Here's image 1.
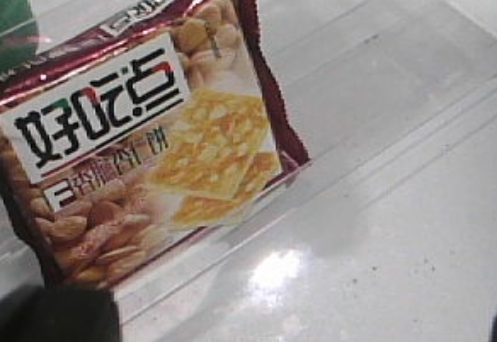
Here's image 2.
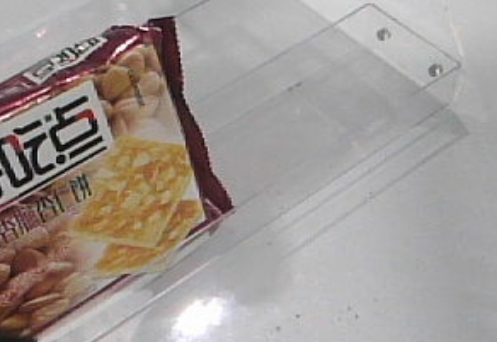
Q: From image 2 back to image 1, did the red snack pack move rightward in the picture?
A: yes
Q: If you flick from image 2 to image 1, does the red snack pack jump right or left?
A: right
